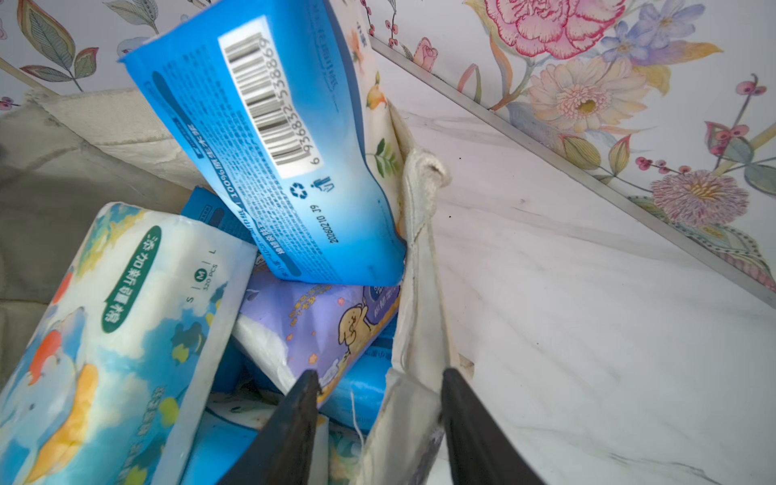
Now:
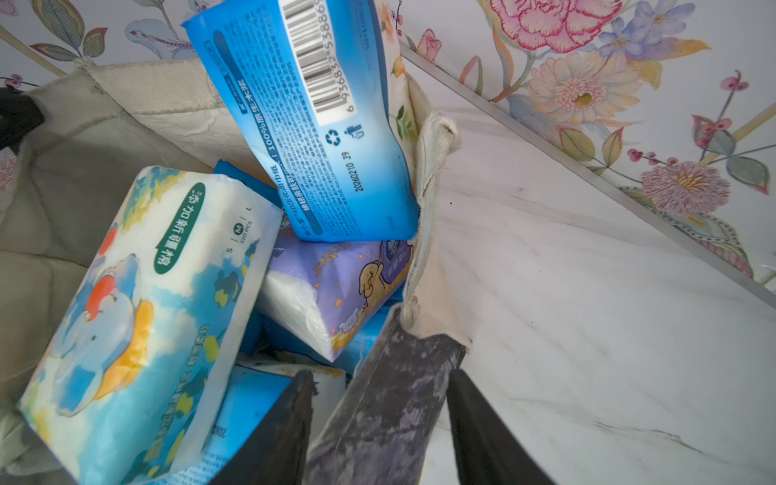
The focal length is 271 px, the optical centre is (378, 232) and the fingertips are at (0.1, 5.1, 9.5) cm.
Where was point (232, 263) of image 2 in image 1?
[194, 313]
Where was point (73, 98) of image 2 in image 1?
[28, 131]
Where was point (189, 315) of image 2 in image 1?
[140, 379]
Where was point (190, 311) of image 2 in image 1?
[141, 374]
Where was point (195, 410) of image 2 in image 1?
[150, 481]
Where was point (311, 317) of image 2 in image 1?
[283, 375]
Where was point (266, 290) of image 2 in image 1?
[237, 337]
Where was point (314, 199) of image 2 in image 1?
[286, 247]
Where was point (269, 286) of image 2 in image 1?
[240, 333]
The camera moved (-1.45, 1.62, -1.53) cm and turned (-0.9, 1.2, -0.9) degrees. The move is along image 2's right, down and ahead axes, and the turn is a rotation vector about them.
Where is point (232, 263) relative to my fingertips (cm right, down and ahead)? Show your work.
Same point in image 1: (194, 313)
Lens distortion: small
Without the rotation = (194, 313) rotated by (0.9, -1.2, 0.9) degrees = (185, 307)
Shift in x = 185 - 232 = -47 px
Pixels from centre = 185 - 378 = -193 px
Depth = (focal length * move right - pixels from centre * move ahead) / shift = (271 * (-1.45) - (-193) * (-1.53)) / (-47) = (-392.95 - 295.29) / (-47) = -688.24 / (-47) = 14.6 cm
Right of the camera = (x - centre x) * depth / focal length = (232 - 378) * 14.6 / 271 = -7.9 cm
Down from the camera = (y - centre y) * depth / focal length = (263 - 232) * 14.6 / 271 = 1.7 cm
Offset = (right, down, depth) - fingertips = (-7.9, 1.7, 14.6) - (0.1, 5.1, 9.5) = (-8.0, -3.4, 5.1) cm
Between the fingers? no
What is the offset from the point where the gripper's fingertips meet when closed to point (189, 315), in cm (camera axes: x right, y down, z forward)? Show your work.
Same point in image 1: (140, 379)
Lens distortion: small
Without the rotation = (140, 379) rotated by (0.9, -1.2, 0.9) degrees = (130, 372)
Shift in x = 130 - 189 = -59 px
Pixels from centre = 130 - 378 = -248 px
Depth = (focal length * move right - pixels from centre * move ahead) / shift = (271 * (-1.45) - (-248) * (-1.53)) / (-59) = (-392.95 - 379.44) / (-59) = -772.39 / (-59) = 13.1 cm
Right of the camera ≈ -9.1 cm
Down from the camera ≈ 3.8 cm
Offset = (right, down, depth) - fingertips = (-9.1, 3.8, 13.1) - (0.1, 5.1, 9.5) = (-9.2, -1.3, 3.6) cm
Between the fingers? no
